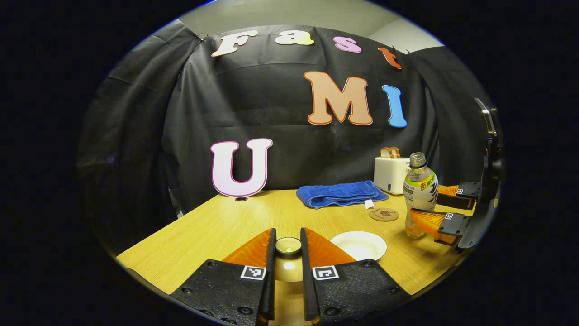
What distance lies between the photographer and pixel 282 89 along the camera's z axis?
0.65m

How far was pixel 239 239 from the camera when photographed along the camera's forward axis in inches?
10.33

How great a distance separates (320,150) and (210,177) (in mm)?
591

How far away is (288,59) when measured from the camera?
60.4 cm

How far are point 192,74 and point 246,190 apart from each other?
864 mm

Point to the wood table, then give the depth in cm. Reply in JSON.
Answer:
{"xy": [217, 231], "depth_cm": 28.6}

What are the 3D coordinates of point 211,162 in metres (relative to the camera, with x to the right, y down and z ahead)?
(-0.413, -0.016, 0.675)

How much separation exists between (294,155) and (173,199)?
2.278 feet

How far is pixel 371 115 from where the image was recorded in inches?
27.36

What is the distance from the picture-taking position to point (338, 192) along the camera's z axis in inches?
21.08

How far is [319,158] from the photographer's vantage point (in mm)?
731

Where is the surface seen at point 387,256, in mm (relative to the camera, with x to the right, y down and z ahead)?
(172, 183, 160)

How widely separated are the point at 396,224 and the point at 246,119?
2.569 feet

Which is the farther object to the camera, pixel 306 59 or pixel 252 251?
pixel 306 59

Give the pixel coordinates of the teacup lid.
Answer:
(288, 245)

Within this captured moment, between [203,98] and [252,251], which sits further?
[203,98]

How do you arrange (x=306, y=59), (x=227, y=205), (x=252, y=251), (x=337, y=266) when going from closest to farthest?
(x=337, y=266) → (x=252, y=251) → (x=227, y=205) → (x=306, y=59)

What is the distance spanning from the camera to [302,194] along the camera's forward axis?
55.9cm

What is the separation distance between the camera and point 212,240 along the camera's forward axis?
240mm
